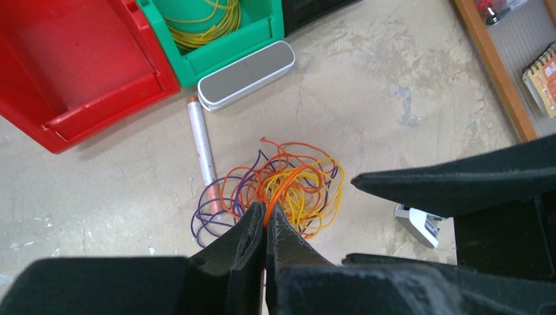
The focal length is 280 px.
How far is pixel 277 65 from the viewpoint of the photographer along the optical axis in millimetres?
286

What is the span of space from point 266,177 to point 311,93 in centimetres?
11.4

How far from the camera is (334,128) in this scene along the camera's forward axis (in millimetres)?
341

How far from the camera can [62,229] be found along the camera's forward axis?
25.7 centimetres

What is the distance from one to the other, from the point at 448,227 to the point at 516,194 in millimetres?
271

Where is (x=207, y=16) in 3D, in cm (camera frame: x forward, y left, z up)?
(30.1, 8.0, 15.5)

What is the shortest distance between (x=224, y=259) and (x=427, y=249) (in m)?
0.369

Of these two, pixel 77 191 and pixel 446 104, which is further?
pixel 446 104

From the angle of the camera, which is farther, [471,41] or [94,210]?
[471,41]

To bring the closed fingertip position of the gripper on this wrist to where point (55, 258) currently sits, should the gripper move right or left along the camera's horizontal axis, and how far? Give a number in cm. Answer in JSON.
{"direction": "left", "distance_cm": 1.9}

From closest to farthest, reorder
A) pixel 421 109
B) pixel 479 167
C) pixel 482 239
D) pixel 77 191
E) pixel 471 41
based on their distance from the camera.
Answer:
1. pixel 479 167
2. pixel 482 239
3. pixel 77 191
4. pixel 421 109
5. pixel 471 41

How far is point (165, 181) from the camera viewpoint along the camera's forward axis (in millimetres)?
284

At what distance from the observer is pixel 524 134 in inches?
15.81

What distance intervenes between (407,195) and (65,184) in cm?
29.1

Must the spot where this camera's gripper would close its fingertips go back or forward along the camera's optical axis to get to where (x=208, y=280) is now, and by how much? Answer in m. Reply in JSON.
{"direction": "back", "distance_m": 0.107}

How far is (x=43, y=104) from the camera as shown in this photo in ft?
0.811

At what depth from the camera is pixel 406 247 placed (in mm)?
359

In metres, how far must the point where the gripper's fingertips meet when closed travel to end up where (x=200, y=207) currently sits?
0.160

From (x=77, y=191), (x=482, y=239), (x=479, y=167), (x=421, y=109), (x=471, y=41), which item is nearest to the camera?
(x=479, y=167)

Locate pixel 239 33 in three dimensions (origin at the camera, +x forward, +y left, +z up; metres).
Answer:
(0.269, 0.041, 0.121)

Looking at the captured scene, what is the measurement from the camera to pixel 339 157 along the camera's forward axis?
0.340m

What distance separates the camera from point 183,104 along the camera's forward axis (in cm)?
29.4

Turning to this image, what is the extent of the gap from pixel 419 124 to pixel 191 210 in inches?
12.15

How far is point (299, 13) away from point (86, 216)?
28.9cm

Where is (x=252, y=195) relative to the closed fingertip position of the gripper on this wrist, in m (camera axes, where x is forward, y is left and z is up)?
(0.154, 0.025, -0.013)

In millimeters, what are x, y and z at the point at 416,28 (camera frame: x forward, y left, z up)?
(387, -186, 182)

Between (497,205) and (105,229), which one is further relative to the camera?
(105,229)
